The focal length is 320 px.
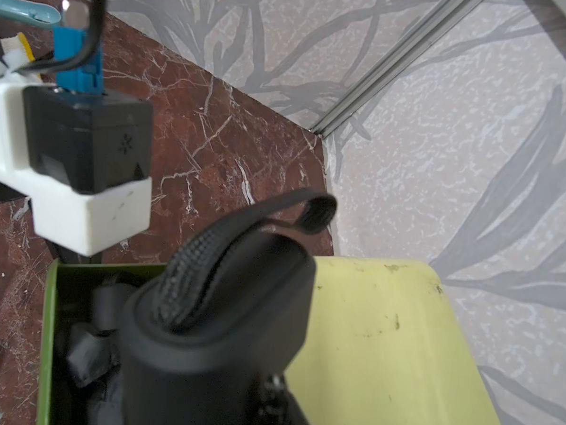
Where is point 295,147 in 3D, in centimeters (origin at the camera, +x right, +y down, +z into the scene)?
(1.7, -12.1, 66.7)

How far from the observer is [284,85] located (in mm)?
713

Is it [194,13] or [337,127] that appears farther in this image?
[337,127]

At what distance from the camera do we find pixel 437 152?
56.1cm

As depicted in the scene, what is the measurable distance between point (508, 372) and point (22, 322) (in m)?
0.51

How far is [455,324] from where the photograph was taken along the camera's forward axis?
0.27 metres

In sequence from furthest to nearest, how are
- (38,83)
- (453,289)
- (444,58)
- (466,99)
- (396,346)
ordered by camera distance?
(444,58), (466,99), (453,289), (396,346), (38,83)

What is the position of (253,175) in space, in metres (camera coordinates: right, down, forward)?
(-0.056, -0.060, 0.553)

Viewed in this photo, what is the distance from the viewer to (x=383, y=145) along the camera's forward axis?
0.65 metres

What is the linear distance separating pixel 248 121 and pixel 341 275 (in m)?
0.45

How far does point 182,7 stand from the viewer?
0.57m

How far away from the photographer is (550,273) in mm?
409

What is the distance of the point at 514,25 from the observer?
1.752ft

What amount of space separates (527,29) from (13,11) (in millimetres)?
677

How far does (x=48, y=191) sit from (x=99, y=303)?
77mm

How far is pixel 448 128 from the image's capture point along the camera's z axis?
559 mm

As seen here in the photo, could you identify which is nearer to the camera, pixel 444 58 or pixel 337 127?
pixel 444 58

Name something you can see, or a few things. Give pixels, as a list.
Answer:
- black umbrella [207, 352]
